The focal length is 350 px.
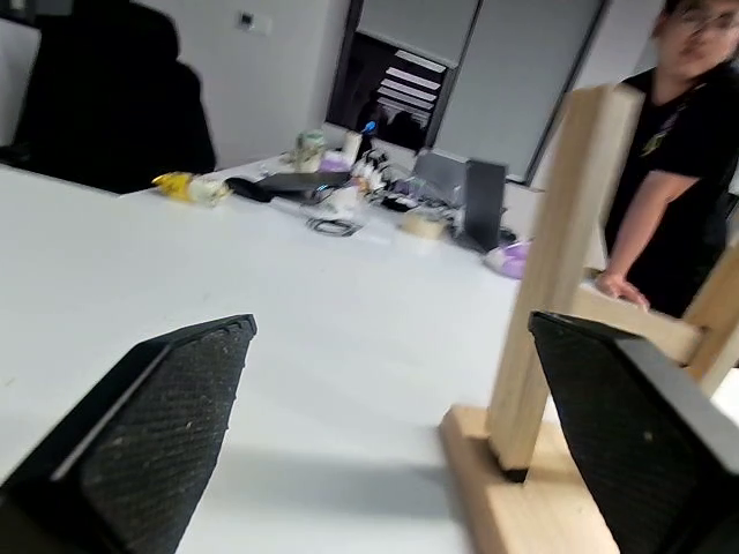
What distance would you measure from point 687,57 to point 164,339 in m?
1.234

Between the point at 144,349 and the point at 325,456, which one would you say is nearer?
the point at 144,349

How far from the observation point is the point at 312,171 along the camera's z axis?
110.4 cm

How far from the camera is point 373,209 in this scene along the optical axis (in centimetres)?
108.5

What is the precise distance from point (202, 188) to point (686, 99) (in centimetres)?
114.9

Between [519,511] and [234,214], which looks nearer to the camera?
[519,511]

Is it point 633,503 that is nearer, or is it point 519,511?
point 633,503

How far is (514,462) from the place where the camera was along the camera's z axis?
0.202 metres

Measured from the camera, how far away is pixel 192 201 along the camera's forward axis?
58.8cm

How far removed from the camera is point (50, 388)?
205 mm

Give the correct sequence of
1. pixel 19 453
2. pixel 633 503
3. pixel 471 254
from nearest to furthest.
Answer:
1. pixel 633 503
2. pixel 19 453
3. pixel 471 254

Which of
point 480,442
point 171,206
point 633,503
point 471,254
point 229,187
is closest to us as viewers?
point 633,503

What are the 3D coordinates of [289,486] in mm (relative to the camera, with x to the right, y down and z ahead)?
(-52, 104, 196)

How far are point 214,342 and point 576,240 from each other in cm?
15.3

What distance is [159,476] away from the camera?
5.9cm

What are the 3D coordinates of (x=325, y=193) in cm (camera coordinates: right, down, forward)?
(-15.4, -28.6, 93.8)

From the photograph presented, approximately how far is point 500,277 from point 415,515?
65.5cm

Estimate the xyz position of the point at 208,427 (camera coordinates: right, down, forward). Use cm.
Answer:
(-3.7, 2.7, 7.5)

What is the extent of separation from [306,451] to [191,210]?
0.495 m

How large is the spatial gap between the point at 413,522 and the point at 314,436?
0.259 feet

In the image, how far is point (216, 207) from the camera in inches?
24.69

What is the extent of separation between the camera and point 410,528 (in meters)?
0.196

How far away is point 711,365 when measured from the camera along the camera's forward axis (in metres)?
0.210
